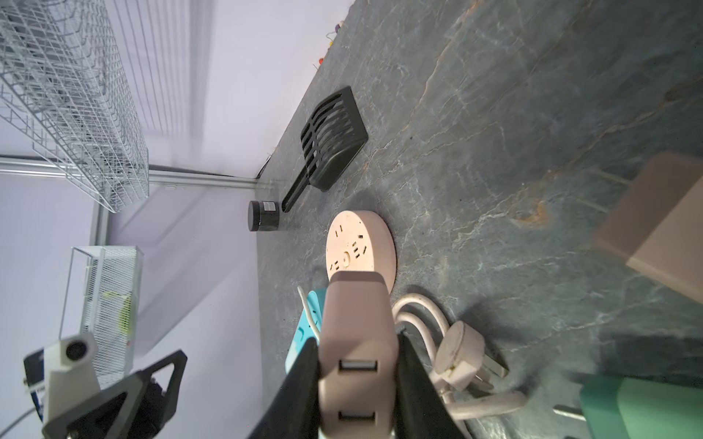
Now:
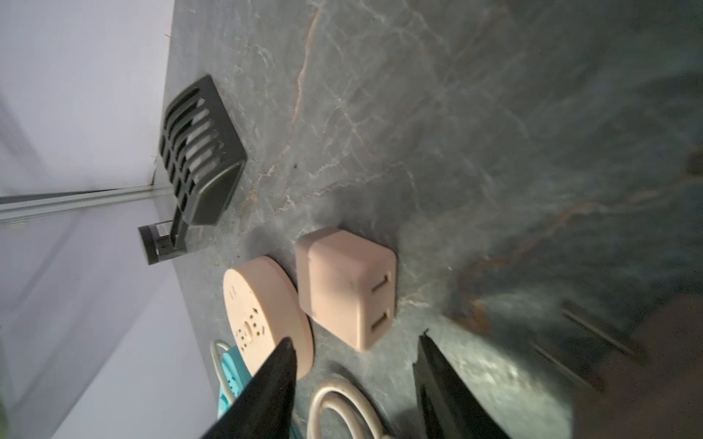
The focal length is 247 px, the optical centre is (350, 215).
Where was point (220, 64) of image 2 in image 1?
[361, 79]
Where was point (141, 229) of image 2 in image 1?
[252, 202]
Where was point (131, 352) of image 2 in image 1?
[211, 307]
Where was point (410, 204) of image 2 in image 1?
[498, 147]
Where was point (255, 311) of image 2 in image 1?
[360, 237]
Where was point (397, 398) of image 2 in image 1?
[466, 298]
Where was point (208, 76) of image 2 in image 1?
[348, 87]
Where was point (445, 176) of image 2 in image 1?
[525, 125]
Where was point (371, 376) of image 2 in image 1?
[446, 286]
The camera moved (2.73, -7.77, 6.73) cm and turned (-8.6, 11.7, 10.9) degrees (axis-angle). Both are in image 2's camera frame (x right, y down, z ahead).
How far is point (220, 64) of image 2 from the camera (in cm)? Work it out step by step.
Match in image 1: (361, 79)
Lens distortion: small, but non-square pixels can throw off triangulation
Depth by eye ≈ 19.8 cm
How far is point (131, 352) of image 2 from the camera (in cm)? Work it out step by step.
Match in image 1: (211, 307)
Lens distortion: small, but non-square pixels can throw off triangulation
Depth by eye ≈ 60.0 cm
